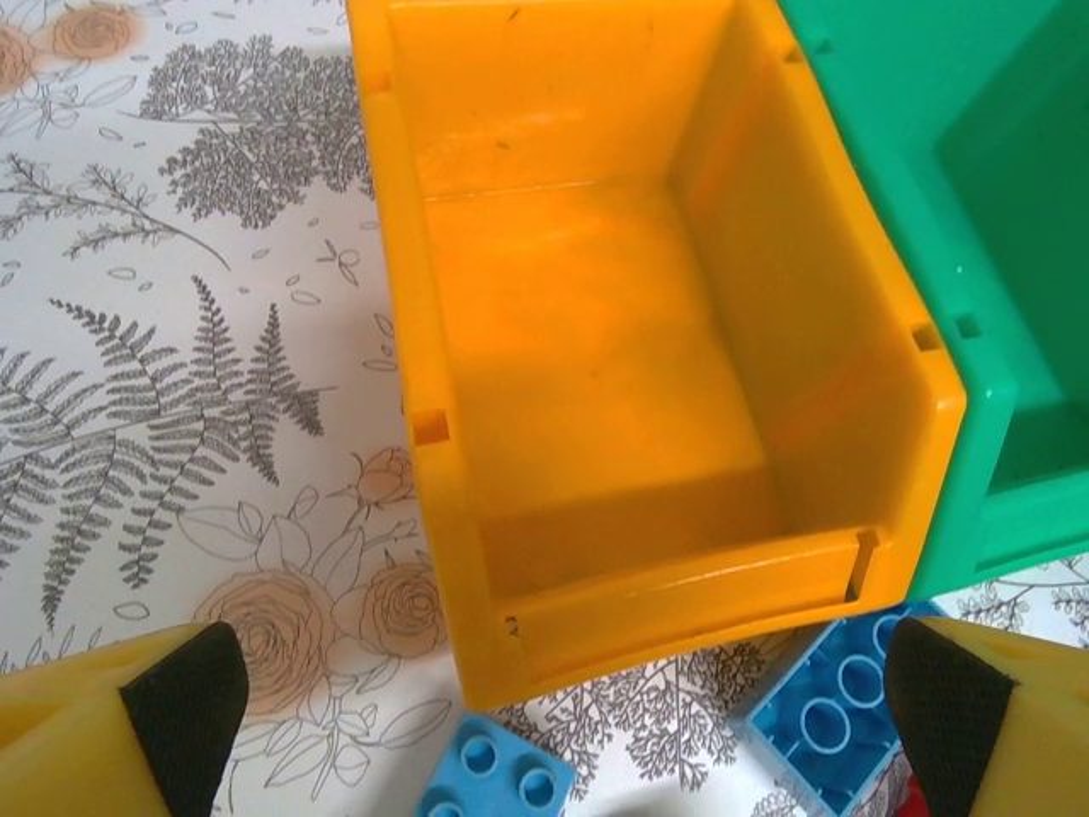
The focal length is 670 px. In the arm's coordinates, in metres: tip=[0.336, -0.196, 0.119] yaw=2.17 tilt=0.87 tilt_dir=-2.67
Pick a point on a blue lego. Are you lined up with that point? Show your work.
Blue lego: pixel (489, 773)
Going straight down, the gripper lands at: (523, 670)
Error right in the picture ≈ -0.007 m
Error up in the picture ≈ -0.022 m
Picture right, in the arm's axes = (cos(yaw), sin(yaw)) = (cos(2.17), sin(2.17)) = (-0.564, 0.826)
Picture up, in the arm's axes = (-sin(yaw), cos(yaw)) = (-0.826, -0.564)
Move = error right * picture right + error up * picture up = -0.007 * (-0.564, 0.826) + (-0.022) * (-0.826, -0.564) = (0.022, 0.007) m
New position = tip + move = (0.336, -0.196) + (0.022, 0.007) = (0.358, -0.189) m
Distance to move = sqrt(0.022^2 + 0.007^2) = 0.023 m
Lined up (within 0.02 m)? 0.023 >= 0.02, so no
